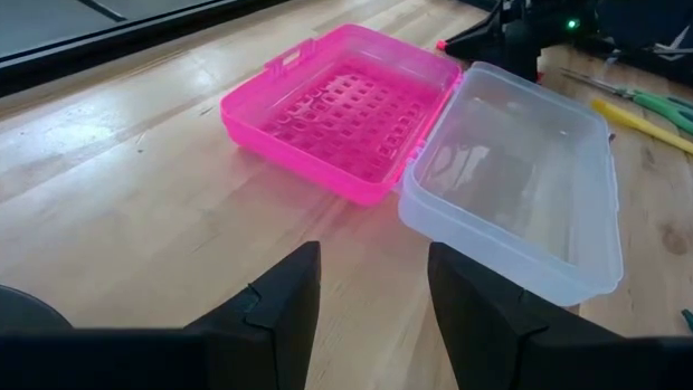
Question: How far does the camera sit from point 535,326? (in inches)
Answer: Approximately 2.3 in

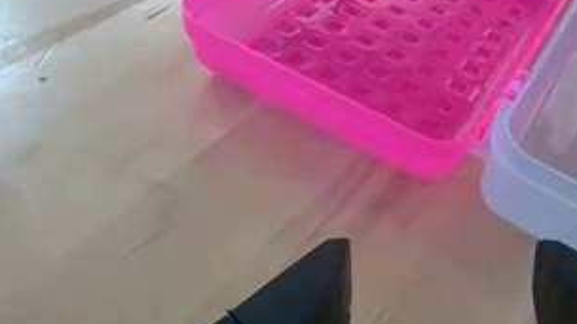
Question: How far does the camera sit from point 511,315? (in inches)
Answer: Approximately 7.9 in

